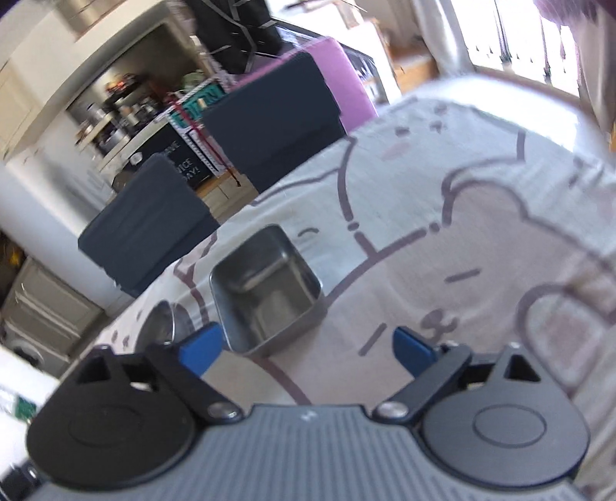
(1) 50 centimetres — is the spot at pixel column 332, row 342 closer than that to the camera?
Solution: yes
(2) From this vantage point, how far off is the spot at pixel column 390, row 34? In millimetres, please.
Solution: 1993 millimetres
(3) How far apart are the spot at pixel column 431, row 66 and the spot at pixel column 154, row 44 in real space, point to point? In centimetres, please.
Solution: 221.7 centimetres
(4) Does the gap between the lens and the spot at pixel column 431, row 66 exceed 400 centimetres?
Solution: no
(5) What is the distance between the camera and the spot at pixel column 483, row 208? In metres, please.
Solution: 0.261 metres
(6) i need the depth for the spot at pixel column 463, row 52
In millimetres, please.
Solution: 1687 millimetres
